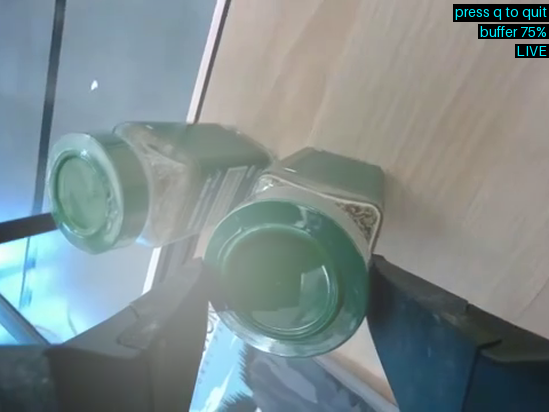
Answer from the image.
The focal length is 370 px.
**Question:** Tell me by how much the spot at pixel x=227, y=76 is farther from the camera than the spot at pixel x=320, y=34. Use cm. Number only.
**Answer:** 2.8

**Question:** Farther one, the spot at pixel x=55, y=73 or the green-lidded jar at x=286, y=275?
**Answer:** spot at pixel x=55, y=73

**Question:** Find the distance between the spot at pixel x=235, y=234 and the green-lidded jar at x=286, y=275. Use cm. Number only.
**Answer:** 1.6

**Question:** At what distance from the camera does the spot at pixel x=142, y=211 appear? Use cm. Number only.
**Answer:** 12.5

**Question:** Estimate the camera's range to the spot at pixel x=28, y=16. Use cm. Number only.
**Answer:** 155.3

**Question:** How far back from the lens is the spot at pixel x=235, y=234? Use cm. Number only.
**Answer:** 9.2

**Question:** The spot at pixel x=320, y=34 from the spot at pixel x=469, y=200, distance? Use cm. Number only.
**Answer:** 10.1

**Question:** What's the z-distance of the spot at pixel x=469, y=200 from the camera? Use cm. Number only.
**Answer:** 16.3

